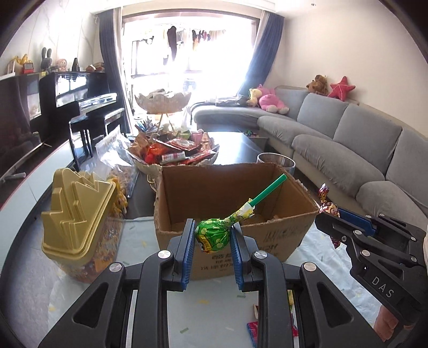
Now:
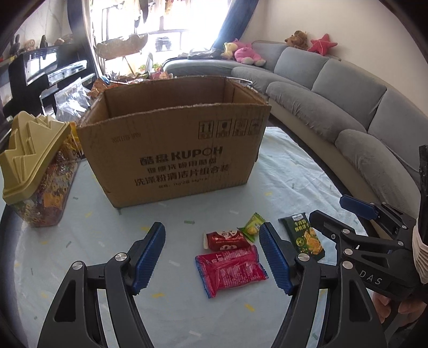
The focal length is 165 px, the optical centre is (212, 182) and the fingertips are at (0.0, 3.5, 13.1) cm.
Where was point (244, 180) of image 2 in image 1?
[285, 259]
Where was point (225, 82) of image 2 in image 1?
[274, 170]
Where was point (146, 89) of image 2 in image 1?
[203, 174]
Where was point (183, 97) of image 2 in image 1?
[235, 183]
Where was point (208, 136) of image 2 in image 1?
[271, 239]
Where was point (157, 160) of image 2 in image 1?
[226, 256]
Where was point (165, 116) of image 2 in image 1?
[243, 231]
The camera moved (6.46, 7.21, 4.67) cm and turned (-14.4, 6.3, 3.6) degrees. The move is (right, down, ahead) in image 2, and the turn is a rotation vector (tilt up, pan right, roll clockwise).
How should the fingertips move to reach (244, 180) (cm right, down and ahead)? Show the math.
Same point in image 1: (285, 259)
Lens distortion: too large to triangulate
Estimated depth ≈ 27.6 cm
Right of the camera ≈ 5.6 cm
Down from the camera ≈ -0.3 cm
Offset = (right, down, depth) - fingertips = (5.6, -0.3, 27.6) - (0.0, 3.5, 13.1) = (5.6, -3.8, 14.5) cm
Would the fingertips close on that exact spot? no
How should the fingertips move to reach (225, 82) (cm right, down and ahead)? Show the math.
Same point in image 1: (274, 170)
Lens distortion: too large to triangulate
Estimated depth ≈ 26.8 cm
Right of the camera ≈ 2.6 cm
Down from the camera ≈ -18.6 cm
Offset = (right, down, depth) - fingertips = (2.6, -18.6, 26.8) - (0.0, 3.5, 13.1) = (2.6, -22.1, 13.7) cm
Would the fingertips close on that exact spot? no
